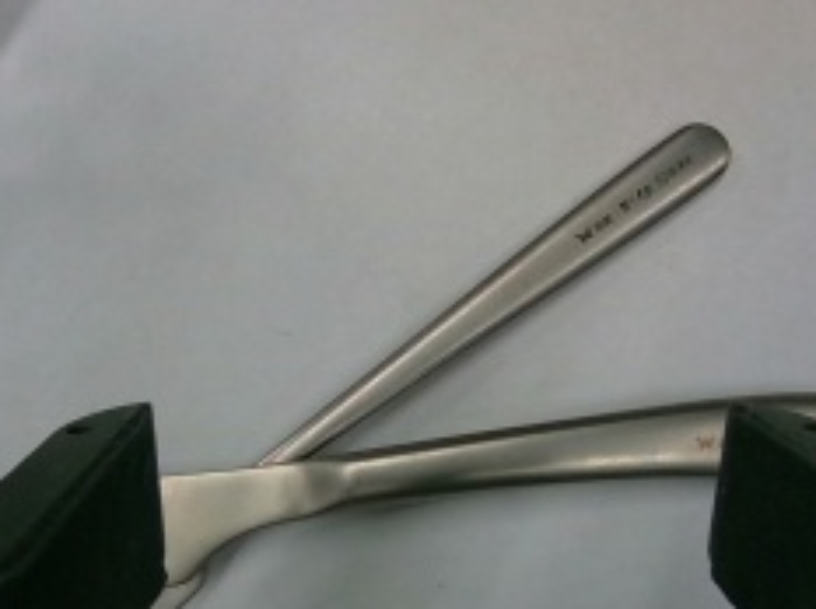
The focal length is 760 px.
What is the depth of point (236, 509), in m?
0.150
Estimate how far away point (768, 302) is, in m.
0.153
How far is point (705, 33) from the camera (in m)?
0.160
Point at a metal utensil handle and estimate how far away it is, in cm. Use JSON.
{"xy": [684, 162], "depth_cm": 15.5}
